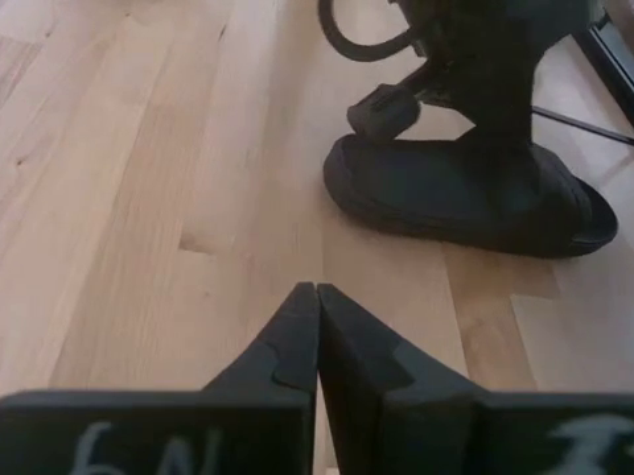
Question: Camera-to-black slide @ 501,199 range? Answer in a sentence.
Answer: Its depth is about 31.2cm.

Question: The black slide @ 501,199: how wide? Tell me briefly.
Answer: 7.8cm or so.

